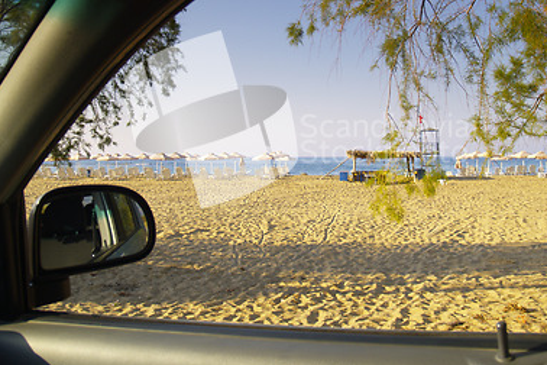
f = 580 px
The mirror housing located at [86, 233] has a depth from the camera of 95.1 cm.
